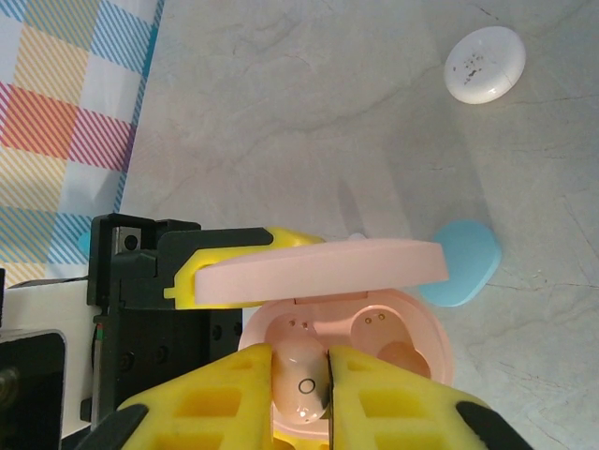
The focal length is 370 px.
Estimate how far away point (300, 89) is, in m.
0.371
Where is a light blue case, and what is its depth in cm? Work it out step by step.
Position in the image: (465, 262)
Endpoints: (449, 306), (476, 221)
Size in the image = sqrt((476 - 449)^2 + (306 - 221)^2) = 89 px
Real size ≈ 5.6 cm
Distance from the camera = focal length * real size / size in the image = 370 * 5.6 / 89 = 23.3 cm
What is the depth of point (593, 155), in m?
0.212
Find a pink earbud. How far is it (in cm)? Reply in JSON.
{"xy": [299, 389], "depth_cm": 8.3}
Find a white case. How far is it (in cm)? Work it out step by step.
Position in the image: (484, 64)
Endpoints: (461, 40), (509, 89)
Size in the image = sqrt((509 - 461)^2 + (89 - 40)^2) = 69 px
Real size ≈ 4.7 cm
Distance from the camera = focal length * real size / size in the image = 370 * 4.7 / 69 = 25.2 cm
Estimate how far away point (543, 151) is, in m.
0.229
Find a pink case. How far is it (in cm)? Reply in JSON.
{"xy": [346, 323], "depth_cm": 9.9}
